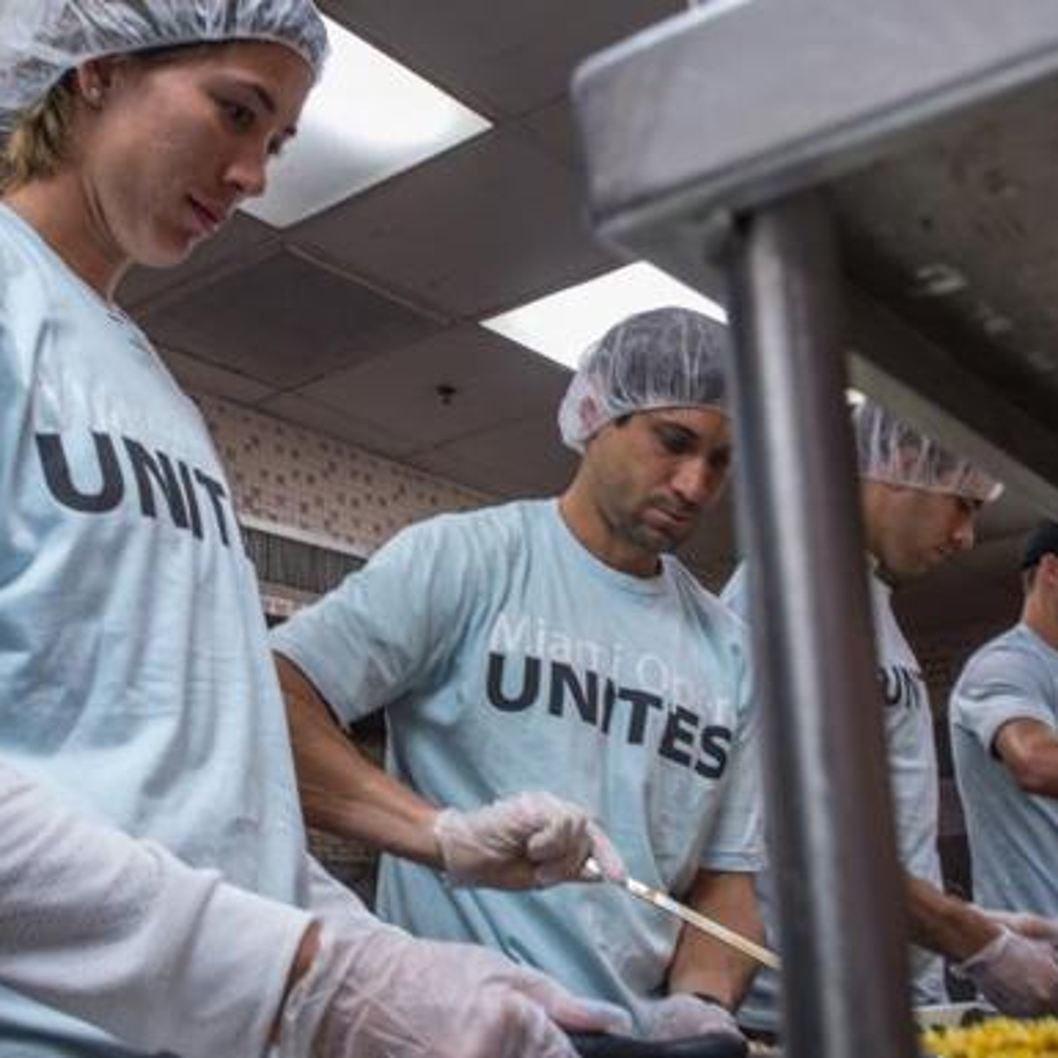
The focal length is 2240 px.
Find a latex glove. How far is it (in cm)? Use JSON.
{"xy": [523, 842], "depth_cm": 214.9}
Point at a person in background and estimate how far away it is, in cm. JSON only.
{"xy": [556, 693], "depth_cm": 242.2}
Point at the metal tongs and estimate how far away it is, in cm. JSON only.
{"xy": [685, 913], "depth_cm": 222.2}
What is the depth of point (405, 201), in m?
4.345
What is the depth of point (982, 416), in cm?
136.6
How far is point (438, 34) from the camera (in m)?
3.716
